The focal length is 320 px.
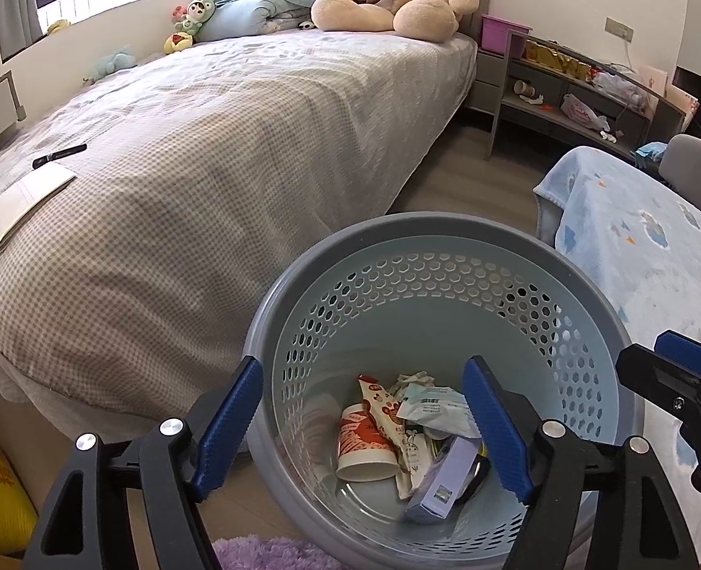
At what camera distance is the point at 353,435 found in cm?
32.8

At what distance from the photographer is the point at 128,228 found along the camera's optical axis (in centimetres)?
24.5

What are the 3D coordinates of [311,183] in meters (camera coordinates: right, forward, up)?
(-0.061, 0.480, 0.156)

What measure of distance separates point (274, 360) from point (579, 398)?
9.16 inches

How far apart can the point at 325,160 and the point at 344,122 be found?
0.08 metres

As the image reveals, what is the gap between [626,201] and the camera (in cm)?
33.9

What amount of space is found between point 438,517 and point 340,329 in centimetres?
20.9

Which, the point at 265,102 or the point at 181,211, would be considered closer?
the point at 181,211

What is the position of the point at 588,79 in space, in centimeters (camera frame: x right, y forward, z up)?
(119.8, 105.3, 105.8)

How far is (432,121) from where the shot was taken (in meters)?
0.92

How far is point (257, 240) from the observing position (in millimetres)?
394

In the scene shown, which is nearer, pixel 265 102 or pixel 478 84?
pixel 265 102

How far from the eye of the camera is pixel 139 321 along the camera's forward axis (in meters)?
0.27

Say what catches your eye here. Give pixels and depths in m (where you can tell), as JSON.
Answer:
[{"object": "bed", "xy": [204, 138], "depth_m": 0.300}, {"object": "purple box", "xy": [440, 485], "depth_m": 0.267}, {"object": "grey perforated basket", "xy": [414, 227], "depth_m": 0.258}, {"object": "paper cup", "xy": [364, 445], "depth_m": 0.315}, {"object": "blue blanket", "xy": [677, 254]}]

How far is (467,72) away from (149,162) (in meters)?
1.38

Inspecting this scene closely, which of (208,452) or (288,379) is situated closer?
(208,452)

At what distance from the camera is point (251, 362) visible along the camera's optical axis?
107 millimetres

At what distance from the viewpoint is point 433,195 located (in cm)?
106.2
